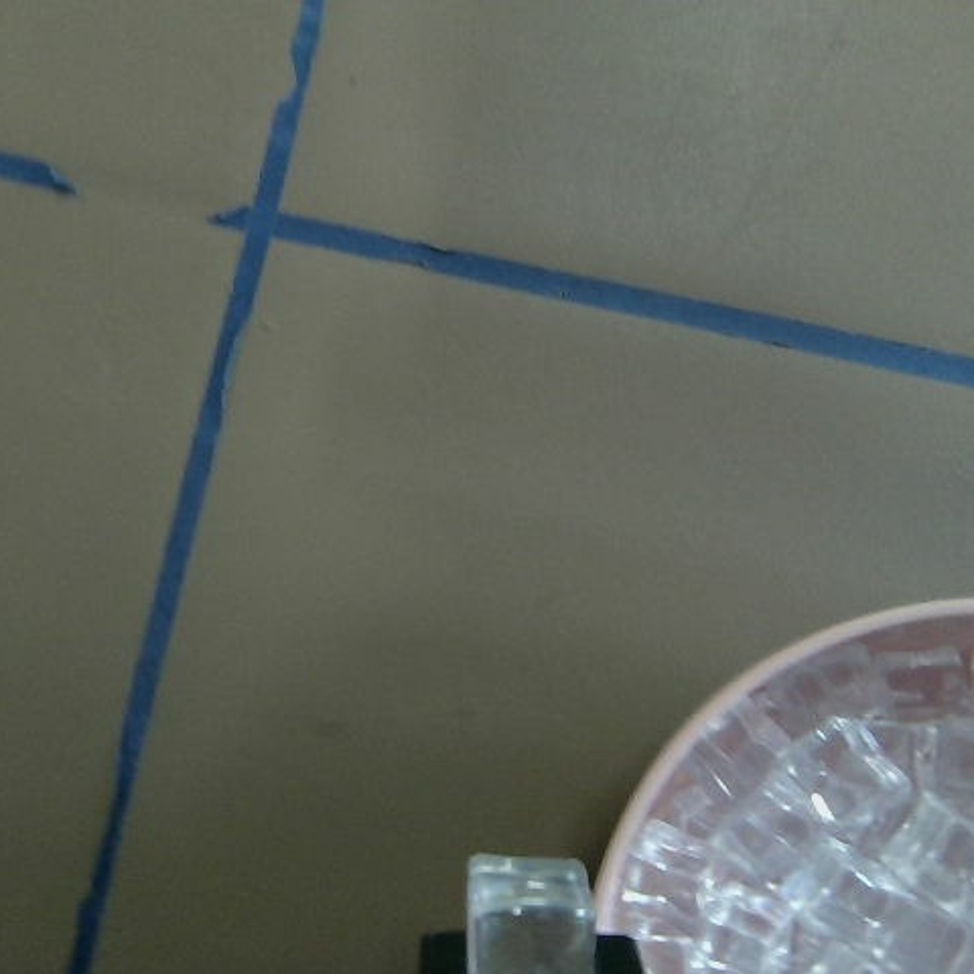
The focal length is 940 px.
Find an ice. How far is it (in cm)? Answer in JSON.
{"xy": [530, 903], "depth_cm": 15.5}
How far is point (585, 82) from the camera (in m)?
0.340
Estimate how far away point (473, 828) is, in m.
0.332
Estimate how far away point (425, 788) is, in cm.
33.4
